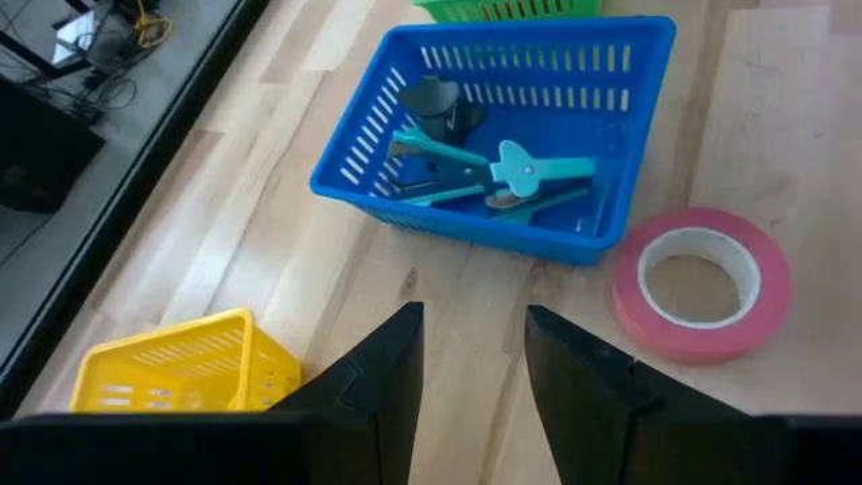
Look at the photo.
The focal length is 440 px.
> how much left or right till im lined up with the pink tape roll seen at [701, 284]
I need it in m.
Roughly 0.109 meters to the right.
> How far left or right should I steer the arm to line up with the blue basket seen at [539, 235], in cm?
3.1 centimeters to the right, roughly.
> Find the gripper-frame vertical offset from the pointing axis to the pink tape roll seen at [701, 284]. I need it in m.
Move the gripper 0.027 meters down.
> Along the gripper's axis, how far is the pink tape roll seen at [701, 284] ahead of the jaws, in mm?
Approximately 81 millimeters.
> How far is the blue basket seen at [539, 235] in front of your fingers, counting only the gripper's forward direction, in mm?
Roughly 69 millimeters.
